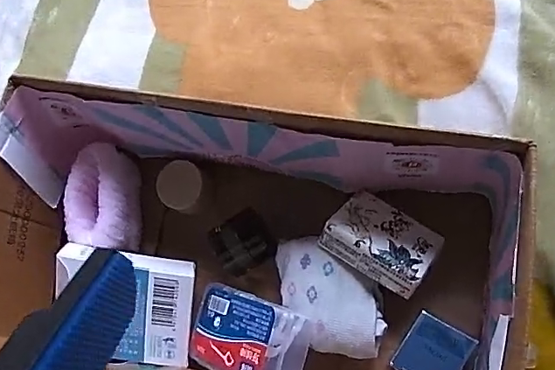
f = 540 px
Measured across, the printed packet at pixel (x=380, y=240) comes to 6.0 cm.
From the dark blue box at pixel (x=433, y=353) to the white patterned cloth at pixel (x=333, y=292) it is 6.4 cm.
